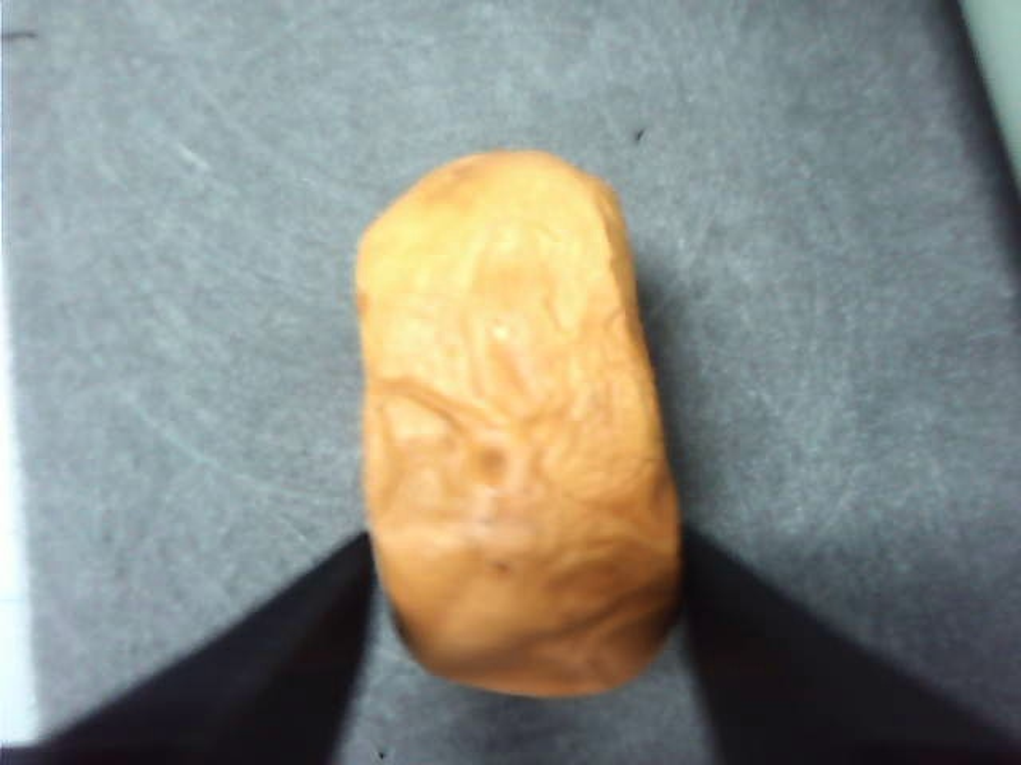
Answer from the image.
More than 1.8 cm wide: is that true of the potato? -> Yes
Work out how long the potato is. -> 8.1 cm
